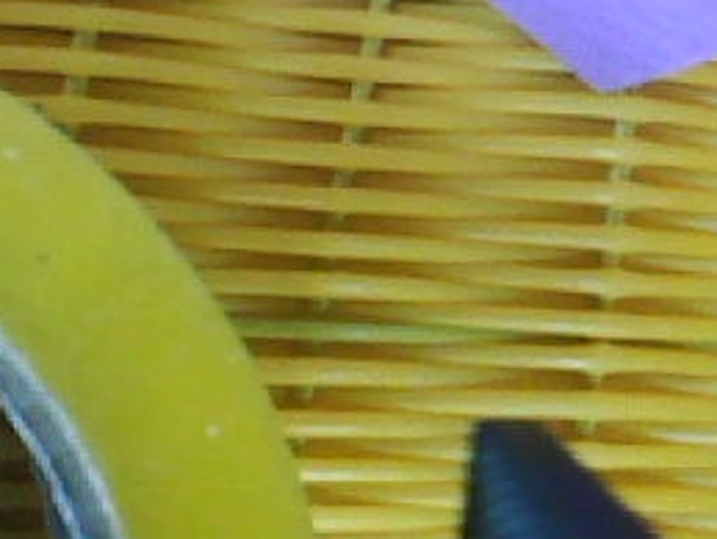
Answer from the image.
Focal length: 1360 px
the depth at pixel <217, 40> (centimeters)? Roughly is fine.
=> ~16 cm
Camera-to-pixel <693, 200> range (centimeters)? Roughly is fine.
=> ~17 cm
Checking: how far is pixel <12, 123> from my camera right now (centimeters)? Roughly is fine.
=> ~9 cm
Pixel <499, 114>: less than 40 cm from camera? Answer yes or no.
=> yes
If I'm looking through this camera, how far away is pixel <217, 186> (centimeters)? Roughly is fine.
=> ~16 cm
I'm wondering how far pixel <538, 167> is from pixel <217, 40>. I need it in centimeters. Roughly is fine.
=> ~4 cm
What's the range from the camera to pixel <538, 167> (centimeters)? Roughly is fine.
=> ~17 cm
